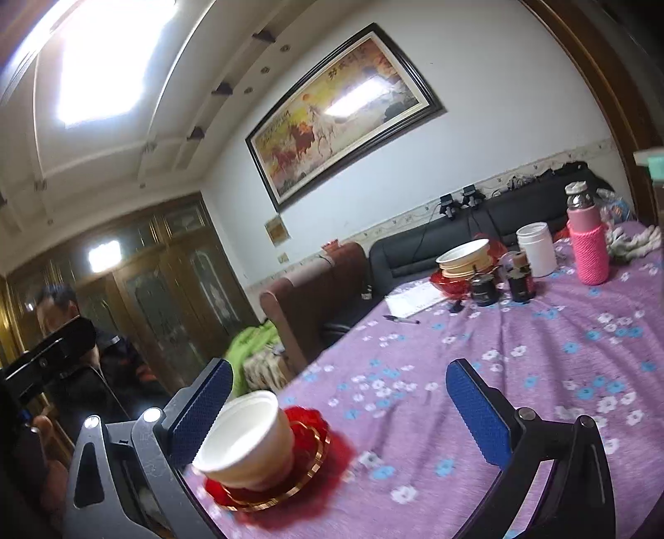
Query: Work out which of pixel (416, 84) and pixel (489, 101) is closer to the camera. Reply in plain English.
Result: For pixel (416, 84) versus pixel (489, 101), closer to the camera is pixel (489, 101).
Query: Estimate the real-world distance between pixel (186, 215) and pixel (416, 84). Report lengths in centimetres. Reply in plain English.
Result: Between pixel (186, 215) and pixel (416, 84), the distance is 331.6 cm.
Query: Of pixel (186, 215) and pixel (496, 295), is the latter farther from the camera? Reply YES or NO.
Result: NO.
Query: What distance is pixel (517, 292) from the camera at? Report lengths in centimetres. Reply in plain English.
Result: Pixel (517, 292) appears at a camera distance of 41.3 cm.
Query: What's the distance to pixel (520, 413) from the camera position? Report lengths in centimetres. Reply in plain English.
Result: Measured from the camera, pixel (520, 413) is 6.4 cm away.
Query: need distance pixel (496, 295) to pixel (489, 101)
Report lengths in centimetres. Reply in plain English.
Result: Measured in 3D, the distance from pixel (496, 295) to pixel (489, 101) is 160.4 cm.
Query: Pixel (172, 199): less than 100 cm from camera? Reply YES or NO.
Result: NO.
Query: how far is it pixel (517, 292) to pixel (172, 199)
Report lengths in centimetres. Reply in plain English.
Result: The 3D distance between pixel (517, 292) and pixel (172, 199) comes to 397.1 cm.
